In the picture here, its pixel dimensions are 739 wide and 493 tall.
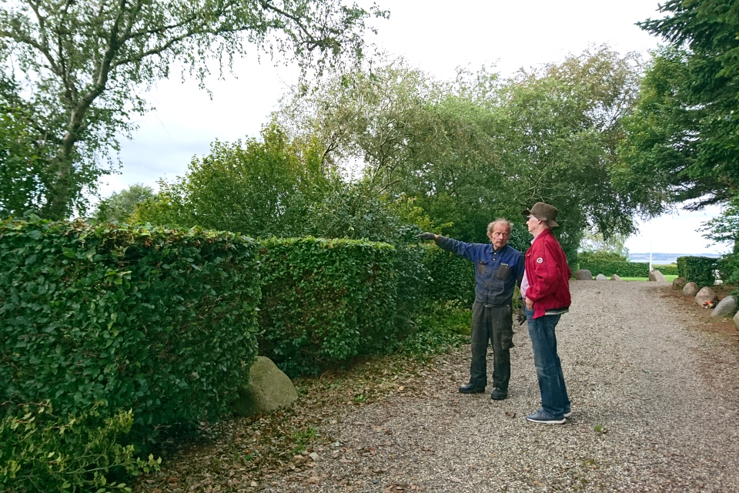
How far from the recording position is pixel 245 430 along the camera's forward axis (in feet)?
15.5

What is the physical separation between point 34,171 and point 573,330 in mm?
9419

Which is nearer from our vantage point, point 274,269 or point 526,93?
point 274,269

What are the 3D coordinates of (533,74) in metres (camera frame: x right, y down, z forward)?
(8.81, -9.26, 27.73)

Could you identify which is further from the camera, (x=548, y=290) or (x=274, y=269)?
(x=274, y=269)

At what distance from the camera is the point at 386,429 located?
4785 millimetres

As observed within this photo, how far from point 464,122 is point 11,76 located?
1335 cm

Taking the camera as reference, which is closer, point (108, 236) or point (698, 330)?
point (108, 236)

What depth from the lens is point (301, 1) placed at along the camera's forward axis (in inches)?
434

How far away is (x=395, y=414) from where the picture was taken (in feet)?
17.2

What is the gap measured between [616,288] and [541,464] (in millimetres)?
18112

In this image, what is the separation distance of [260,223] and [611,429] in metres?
7.50

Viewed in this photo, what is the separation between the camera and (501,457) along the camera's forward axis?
405 cm

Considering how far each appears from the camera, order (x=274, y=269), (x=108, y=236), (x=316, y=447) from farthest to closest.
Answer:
(x=274, y=269) > (x=316, y=447) > (x=108, y=236)

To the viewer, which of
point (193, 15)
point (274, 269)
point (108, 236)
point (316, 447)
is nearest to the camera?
point (108, 236)

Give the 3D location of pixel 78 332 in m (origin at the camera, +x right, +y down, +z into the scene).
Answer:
(-1.89, 0.56, 3.35)

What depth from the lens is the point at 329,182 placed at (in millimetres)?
10289

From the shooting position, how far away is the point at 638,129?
18578 millimetres

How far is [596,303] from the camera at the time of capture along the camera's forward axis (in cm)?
1458

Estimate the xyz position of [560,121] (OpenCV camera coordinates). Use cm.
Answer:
(827, -541, 2227)

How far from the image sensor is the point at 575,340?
9.27 meters

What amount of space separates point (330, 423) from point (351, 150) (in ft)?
49.0

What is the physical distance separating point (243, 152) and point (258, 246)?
7181 mm
